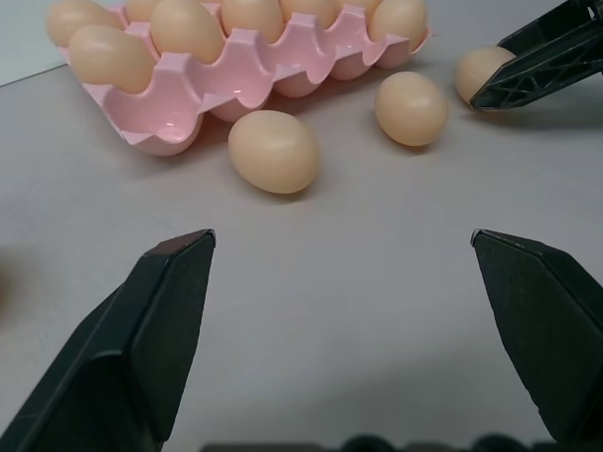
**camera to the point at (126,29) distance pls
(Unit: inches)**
Approximately 9.3 inches.

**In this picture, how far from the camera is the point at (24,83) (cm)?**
Approximately 26.9 centimetres.

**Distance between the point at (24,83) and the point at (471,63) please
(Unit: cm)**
Approximately 30.8 centimetres.

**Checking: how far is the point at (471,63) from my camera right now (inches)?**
Approximately 10.2 inches.

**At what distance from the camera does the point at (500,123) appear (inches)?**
Approximately 9.9 inches.

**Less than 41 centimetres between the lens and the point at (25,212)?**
Yes.

